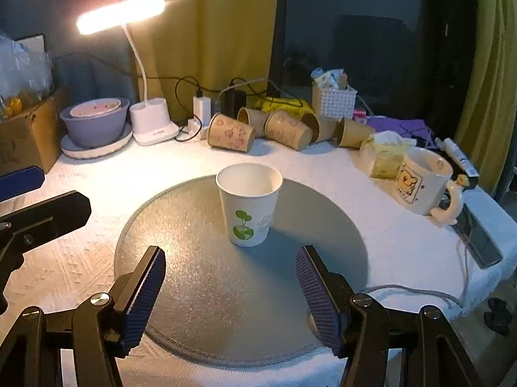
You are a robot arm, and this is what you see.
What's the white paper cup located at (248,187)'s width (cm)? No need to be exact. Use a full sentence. The white paper cup located at (248,187) is roughly 6 cm across.
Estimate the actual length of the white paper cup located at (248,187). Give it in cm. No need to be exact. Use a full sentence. The real-world length of the white paper cup located at (248,187) comes to approximately 10 cm.
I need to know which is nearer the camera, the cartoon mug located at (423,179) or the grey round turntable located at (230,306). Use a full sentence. Between the cartoon mug located at (423,179) and the grey round turntable located at (230,306), the lens is nearest to the grey round turntable.
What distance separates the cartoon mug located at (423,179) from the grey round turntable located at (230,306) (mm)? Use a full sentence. The cartoon mug located at (423,179) and the grey round turntable located at (230,306) are 337 mm apart.
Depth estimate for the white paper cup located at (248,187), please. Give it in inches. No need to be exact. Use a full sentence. Looking through the camera, the white paper cup located at (248,187) is about 12 in away.
